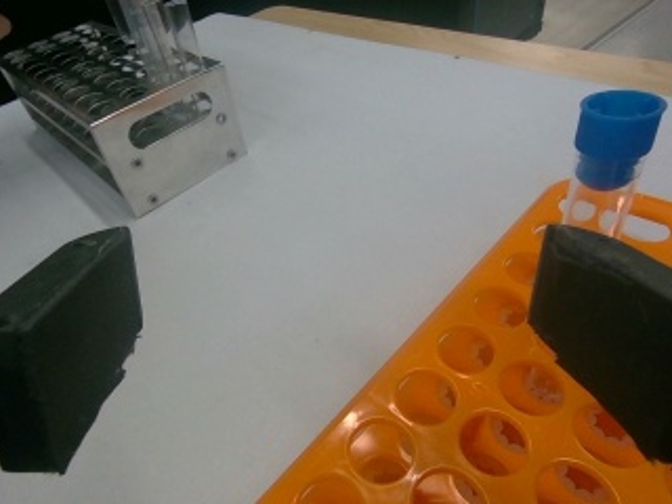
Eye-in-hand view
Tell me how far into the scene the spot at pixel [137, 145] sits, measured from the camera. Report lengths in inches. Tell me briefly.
11.6 inches, roughly.
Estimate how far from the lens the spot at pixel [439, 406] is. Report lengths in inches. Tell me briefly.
Close to 5.7 inches.
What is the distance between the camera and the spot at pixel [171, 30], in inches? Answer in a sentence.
I'd estimate 11.9 inches.
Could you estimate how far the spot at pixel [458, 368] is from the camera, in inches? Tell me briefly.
Somewhere near 6.0 inches.
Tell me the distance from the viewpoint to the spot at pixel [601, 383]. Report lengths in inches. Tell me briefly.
Roughly 3.2 inches.
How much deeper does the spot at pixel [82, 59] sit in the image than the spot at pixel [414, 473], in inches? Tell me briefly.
Something like 8.9 inches.
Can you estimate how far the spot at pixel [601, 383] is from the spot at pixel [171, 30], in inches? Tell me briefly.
About 12.7 inches, straight-line.
